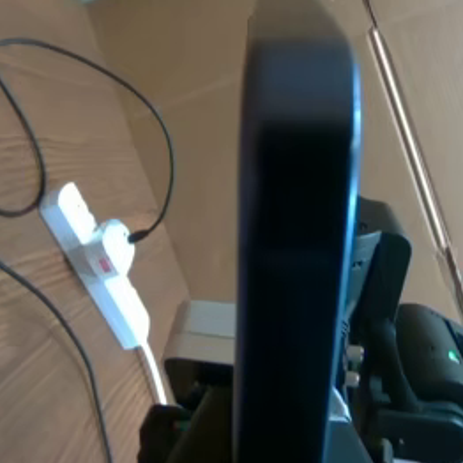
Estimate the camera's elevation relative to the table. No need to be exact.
It's 28cm up.

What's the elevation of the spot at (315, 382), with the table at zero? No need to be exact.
It's 28cm up.

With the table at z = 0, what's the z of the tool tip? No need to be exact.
I'd estimate 26cm.

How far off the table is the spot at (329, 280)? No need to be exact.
Its height is 28cm.

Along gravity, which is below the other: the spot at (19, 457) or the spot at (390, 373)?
It's the spot at (19, 457).

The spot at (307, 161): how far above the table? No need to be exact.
Its height is 28cm.

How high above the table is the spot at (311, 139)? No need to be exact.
It's 28cm up.

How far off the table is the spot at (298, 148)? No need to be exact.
Its height is 28cm.

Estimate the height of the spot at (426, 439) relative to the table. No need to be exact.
Its height is 29cm.

